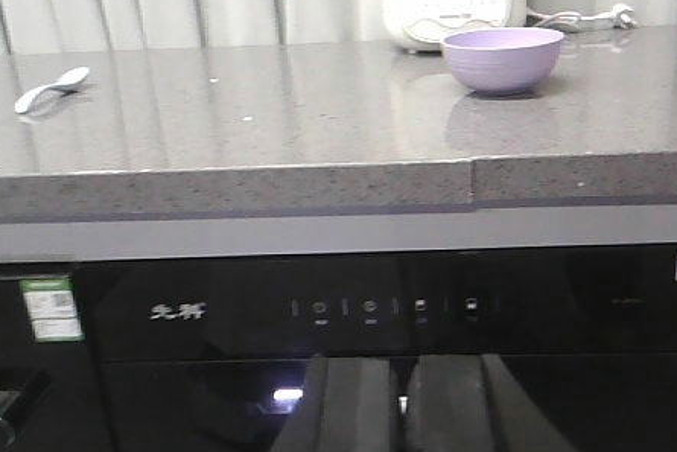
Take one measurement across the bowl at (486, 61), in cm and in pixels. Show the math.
Real span ≈ 11.5 cm
Edge pixels: (446, 61), (556, 61)
Span in the image = 556 − 446 = 110 px
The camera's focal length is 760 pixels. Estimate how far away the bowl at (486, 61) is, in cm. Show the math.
Depth = focal length × real span ÷ span in the image = 760 × 11.5 ÷ 110 = 79.5 cm
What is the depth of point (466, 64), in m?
0.798
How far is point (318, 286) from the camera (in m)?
0.703
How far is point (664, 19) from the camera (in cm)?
119.0
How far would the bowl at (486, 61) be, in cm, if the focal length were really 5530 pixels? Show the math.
Depth = focal length × real span ÷ span in the image = 5530 × 11.5 ÷ 110 = 578.1 cm
